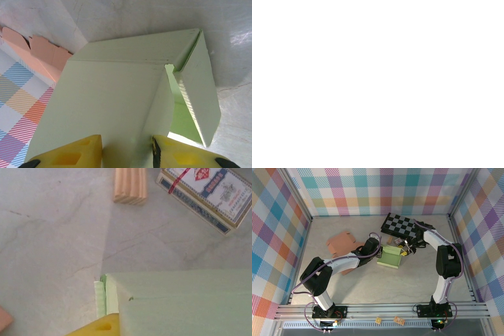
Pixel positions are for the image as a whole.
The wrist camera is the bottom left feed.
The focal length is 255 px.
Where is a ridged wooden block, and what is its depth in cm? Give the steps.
Position in the image: (131, 174)
Edges: (115, 173), (147, 175)
Apparent span = √((147 − 115)² + (175 − 173)²) = 32 px
Actual span ≈ 3.0 cm
Depth = focal length × actual span / apparent span = 255 × 3.0 / 32 = 23.9 cm
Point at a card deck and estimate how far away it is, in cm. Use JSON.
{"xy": [208, 186], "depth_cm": 24.1}
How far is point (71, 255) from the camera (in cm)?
21.0
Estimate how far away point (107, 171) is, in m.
0.251
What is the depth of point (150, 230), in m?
0.232
